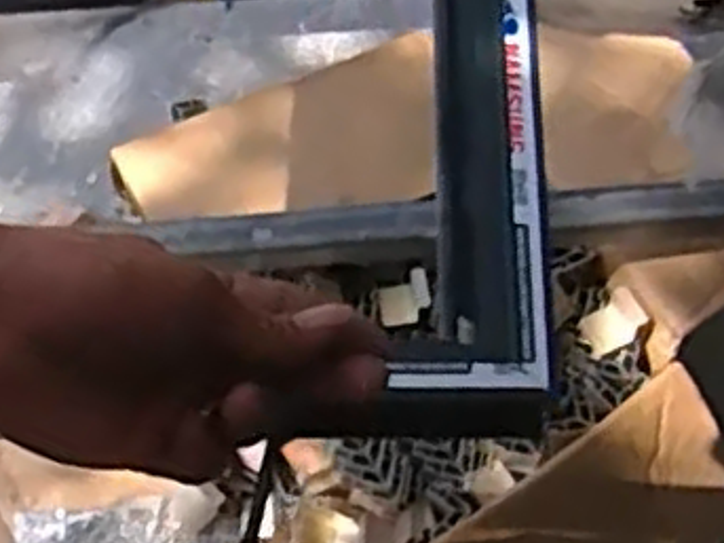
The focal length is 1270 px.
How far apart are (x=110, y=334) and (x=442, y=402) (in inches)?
8.20

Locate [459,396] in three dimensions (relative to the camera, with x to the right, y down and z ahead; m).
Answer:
(0.044, 0.057, 0.577)

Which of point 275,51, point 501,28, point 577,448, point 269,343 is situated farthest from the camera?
point 275,51

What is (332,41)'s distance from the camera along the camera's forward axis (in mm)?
1687

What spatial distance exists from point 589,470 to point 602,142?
334mm

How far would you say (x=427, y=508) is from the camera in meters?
1.255

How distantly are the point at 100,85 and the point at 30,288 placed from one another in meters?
1.292

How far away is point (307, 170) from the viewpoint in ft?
4.438

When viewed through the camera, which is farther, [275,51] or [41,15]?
[275,51]

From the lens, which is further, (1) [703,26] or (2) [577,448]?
(2) [577,448]

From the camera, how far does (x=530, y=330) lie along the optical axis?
1.910ft

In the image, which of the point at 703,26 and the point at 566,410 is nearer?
the point at 703,26

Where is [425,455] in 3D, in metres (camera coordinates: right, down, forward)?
(0.063, 0.184, 1.264)

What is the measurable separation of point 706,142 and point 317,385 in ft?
1.665

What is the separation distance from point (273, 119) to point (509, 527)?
19.42 inches

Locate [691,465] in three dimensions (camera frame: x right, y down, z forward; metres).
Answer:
(0.301, 0.178, 1.150)

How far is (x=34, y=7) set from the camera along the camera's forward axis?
0.794m

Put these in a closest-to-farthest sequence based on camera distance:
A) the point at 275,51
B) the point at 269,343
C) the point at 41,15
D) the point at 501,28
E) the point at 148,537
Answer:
the point at 269,343 → the point at 501,28 → the point at 41,15 → the point at 148,537 → the point at 275,51

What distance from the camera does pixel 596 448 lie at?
3.723 feet

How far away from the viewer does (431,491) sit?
1.255 m

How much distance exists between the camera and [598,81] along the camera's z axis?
1271 millimetres

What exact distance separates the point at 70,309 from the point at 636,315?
869 mm

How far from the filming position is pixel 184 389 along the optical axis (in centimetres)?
43.1
